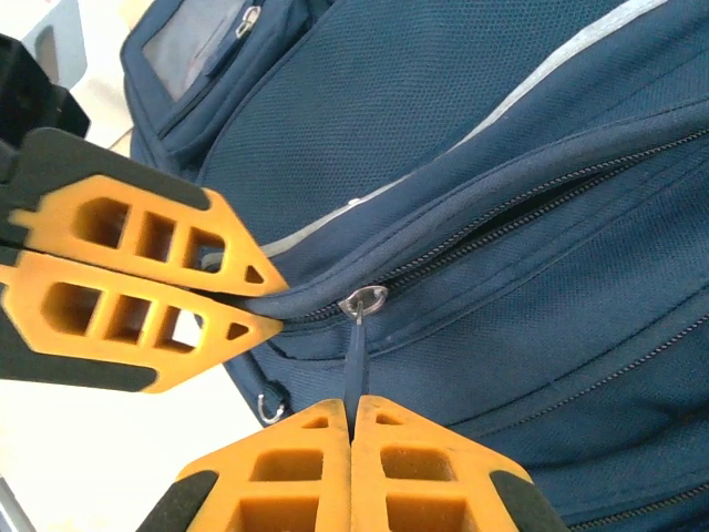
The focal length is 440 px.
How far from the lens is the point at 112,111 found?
41.0 cm

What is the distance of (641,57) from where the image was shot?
0.407ft

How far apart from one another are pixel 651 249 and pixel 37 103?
17.7 centimetres

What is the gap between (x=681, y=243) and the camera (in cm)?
11.6

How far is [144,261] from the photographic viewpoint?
102mm

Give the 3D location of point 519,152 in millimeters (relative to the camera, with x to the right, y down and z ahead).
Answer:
(52, -35, 136)

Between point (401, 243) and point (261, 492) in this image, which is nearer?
point (261, 492)

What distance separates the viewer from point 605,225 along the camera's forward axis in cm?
12.3

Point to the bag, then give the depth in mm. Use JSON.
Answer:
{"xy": [499, 133], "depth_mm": 139}

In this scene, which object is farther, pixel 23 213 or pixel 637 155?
pixel 637 155

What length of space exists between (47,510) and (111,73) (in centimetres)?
36.5

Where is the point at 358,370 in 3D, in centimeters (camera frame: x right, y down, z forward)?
(0.1, 2.3, 9.5)

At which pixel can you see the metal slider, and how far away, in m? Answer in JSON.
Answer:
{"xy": [366, 299], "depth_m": 0.121}

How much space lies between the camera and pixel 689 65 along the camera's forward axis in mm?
121

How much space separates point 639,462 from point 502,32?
137 millimetres

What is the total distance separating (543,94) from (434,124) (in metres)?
0.036

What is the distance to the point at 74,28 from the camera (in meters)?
0.426

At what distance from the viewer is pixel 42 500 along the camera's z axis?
0.325 meters

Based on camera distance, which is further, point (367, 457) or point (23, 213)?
point (23, 213)
